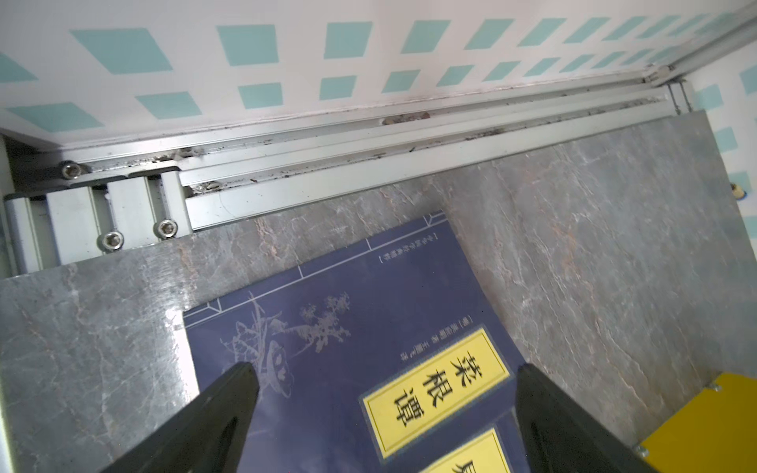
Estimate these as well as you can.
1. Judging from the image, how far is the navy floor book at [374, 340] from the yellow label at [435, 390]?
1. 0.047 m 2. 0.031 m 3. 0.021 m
1. 0.047 m
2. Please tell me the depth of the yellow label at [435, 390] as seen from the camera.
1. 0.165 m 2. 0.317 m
1. 0.165 m
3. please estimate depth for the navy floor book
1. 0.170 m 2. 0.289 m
1. 0.170 m
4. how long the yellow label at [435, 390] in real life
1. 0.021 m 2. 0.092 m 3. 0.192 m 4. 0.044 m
2. 0.092 m
